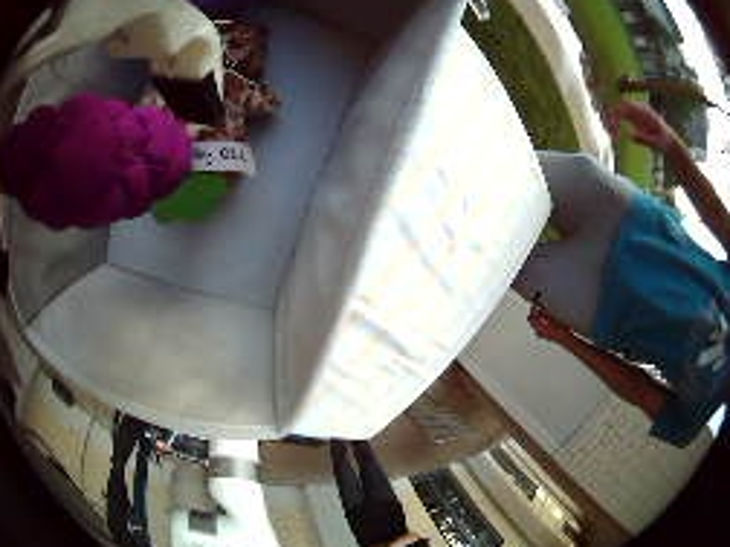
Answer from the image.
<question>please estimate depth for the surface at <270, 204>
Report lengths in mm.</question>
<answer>192 mm</answer>
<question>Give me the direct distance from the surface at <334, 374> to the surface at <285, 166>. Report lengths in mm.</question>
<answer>307 mm</answer>
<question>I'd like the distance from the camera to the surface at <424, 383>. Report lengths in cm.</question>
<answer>44.8 cm</answer>
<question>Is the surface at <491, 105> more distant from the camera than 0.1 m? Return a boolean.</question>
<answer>True</answer>
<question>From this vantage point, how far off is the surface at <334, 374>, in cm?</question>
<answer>33.8 cm</answer>
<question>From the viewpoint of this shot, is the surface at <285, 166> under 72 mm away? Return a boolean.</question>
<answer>False</answer>
